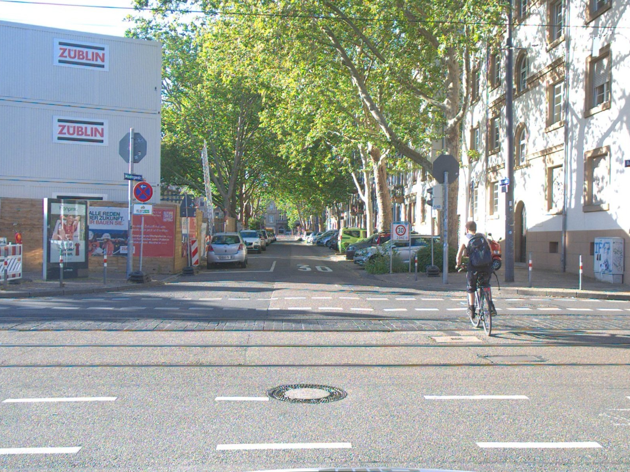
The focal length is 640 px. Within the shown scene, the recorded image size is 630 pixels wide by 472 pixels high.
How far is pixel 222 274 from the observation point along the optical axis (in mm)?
23864

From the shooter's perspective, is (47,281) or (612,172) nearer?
(47,281)

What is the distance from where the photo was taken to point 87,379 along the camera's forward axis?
22.3 ft

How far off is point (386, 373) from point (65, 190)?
20.7 m

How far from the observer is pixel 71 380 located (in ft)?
22.1

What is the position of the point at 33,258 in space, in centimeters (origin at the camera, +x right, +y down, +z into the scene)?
(-1006, 77, 2310)

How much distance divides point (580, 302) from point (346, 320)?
6762mm

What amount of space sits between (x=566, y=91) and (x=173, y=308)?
17405 millimetres

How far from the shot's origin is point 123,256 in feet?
78.0

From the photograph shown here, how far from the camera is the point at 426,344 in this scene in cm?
912

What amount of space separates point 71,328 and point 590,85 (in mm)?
18857

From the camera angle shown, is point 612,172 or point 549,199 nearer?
point 612,172

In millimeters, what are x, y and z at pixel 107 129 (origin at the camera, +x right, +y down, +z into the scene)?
(-8167, -3995, 25345)

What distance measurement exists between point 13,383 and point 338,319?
6.41 meters

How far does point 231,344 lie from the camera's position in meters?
9.15

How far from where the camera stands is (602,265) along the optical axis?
20054mm

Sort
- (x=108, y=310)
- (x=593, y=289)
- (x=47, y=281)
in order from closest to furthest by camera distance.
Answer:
(x=108, y=310) < (x=593, y=289) < (x=47, y=281)

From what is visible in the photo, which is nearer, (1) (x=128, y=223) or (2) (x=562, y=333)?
(2) (x=562, y=333)

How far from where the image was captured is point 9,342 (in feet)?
30.0

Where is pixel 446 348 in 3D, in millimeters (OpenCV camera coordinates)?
(1854, 1520, 8940)

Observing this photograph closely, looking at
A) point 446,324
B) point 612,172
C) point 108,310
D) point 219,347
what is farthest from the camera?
point 612,172

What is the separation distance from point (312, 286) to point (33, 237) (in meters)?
10.9

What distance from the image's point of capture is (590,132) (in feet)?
71.4
